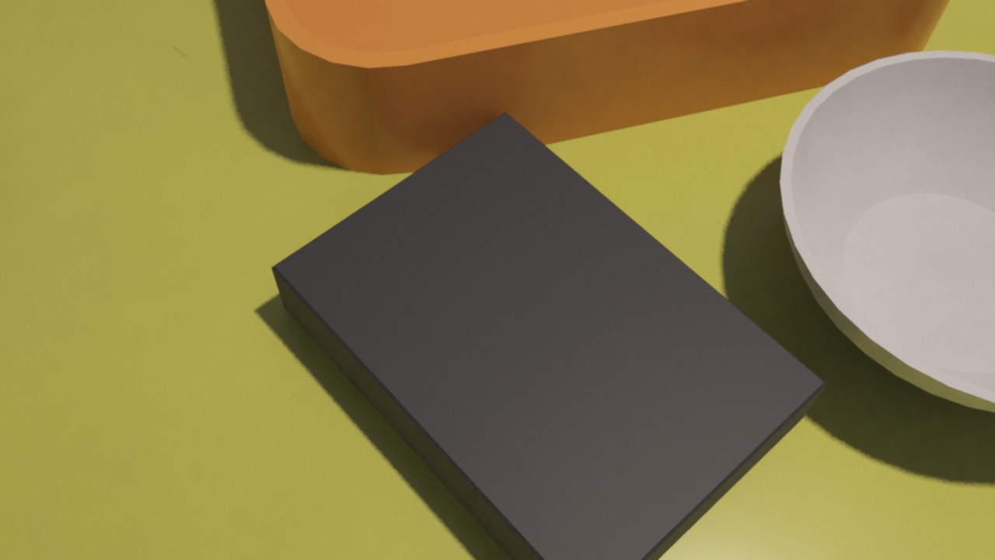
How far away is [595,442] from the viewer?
244 millimetres

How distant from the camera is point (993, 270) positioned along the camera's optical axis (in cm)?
29.9

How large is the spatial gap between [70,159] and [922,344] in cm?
27.5

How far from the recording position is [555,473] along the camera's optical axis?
0.785ft

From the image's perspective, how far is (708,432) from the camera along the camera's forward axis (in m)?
0.246

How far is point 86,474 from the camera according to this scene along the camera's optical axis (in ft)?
0.856

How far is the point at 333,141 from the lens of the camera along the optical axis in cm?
31.0

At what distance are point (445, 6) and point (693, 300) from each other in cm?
15.8

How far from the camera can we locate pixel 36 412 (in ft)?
0.886

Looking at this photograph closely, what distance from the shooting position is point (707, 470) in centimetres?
24.1

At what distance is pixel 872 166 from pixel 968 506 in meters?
0.109

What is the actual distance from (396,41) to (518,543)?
0.192 m

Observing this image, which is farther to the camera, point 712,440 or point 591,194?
point 591,194

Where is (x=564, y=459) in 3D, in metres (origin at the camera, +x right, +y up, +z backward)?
(0.017, -0.045, -0.241)

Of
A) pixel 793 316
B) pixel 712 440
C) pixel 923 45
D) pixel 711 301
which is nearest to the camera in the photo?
pixel 712 440

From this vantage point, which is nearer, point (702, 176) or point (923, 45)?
point (702, 176)

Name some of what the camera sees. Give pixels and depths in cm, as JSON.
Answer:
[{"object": "box", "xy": [545, 351], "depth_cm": 25.7}]

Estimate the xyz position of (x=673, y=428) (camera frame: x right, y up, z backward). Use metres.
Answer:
(0.045, -0.038, -0.246)
